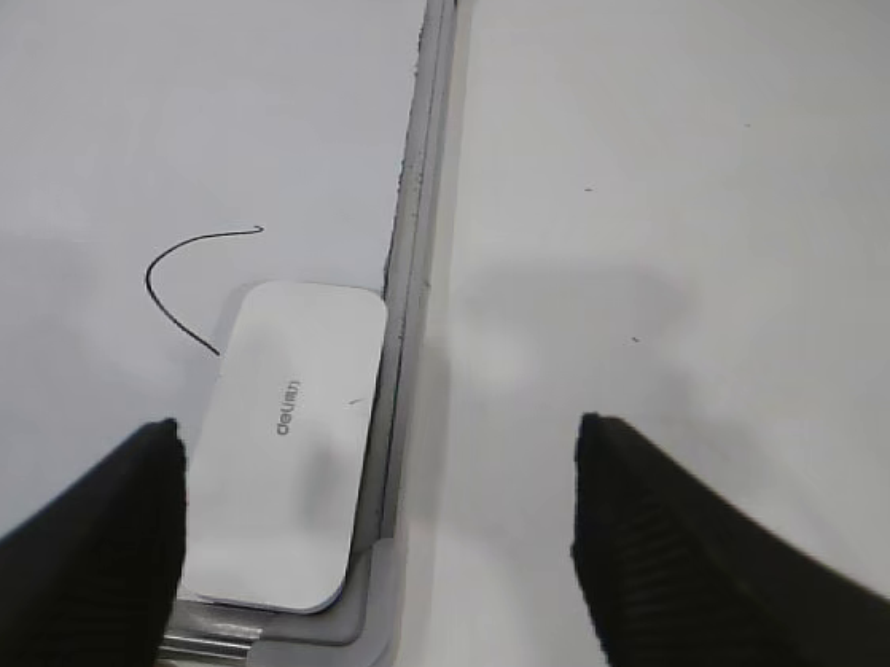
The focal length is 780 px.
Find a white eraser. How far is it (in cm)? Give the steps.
Position in the image: (288, 444)
Edge pixels: (202, 431), (363, 458)
Size in pixels = √((363 − 202)² + (458 − 431)²) = 163 px
Real size ≈ 6.2 cm
Distance from the camera = focal length × real size ÷ size in pixels = 780 × 6.2 ÷ 163 = 29.7 cm
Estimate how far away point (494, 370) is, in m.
0.349
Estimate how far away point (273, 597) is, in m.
0.264
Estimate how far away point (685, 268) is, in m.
0.378
